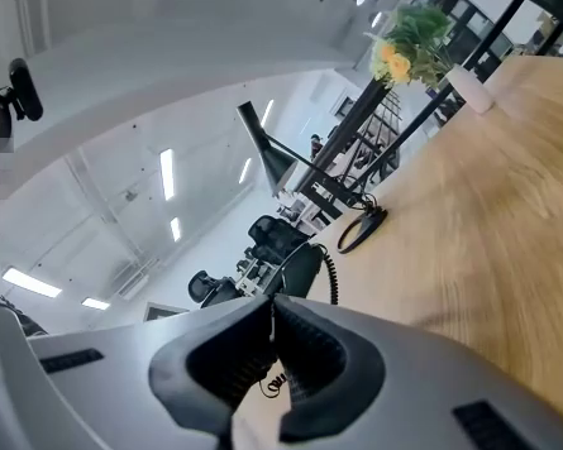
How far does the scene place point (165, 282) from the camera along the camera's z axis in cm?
445.5

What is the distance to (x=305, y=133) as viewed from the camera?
4737mm

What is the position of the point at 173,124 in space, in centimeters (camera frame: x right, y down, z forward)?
(-187.1, -169.8, 273.8)

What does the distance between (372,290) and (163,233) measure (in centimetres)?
523.1

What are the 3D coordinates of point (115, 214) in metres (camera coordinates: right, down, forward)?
(-2.994, -0.108, 2.803)

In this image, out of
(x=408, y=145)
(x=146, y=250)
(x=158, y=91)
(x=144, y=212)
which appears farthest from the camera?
(x=146, y=250)

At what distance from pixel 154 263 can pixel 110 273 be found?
1.145 m

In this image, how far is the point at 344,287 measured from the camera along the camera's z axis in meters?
0.436

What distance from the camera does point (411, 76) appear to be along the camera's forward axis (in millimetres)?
291

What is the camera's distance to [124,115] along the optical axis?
0.844 meters

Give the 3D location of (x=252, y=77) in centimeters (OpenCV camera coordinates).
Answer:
(-31.0, -156.8, 166.8)

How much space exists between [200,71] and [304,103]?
165.09 inches

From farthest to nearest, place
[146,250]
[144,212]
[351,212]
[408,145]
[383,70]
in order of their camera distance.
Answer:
[146,250]
[144,212]
[408,145]
[351,212]
[383,70]

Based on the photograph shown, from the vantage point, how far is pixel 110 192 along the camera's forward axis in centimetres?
244.5

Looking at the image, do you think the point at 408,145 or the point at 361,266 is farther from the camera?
the point at 408,145

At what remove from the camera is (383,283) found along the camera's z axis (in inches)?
12.67

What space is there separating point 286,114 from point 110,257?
5.572m

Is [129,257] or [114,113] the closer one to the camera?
[114,113]

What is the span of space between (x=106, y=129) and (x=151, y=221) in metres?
3.584

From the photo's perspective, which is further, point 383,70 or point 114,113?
point 114,113

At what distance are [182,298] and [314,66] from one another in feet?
19.390

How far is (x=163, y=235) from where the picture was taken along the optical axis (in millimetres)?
4538

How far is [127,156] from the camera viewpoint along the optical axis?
234.9 cm
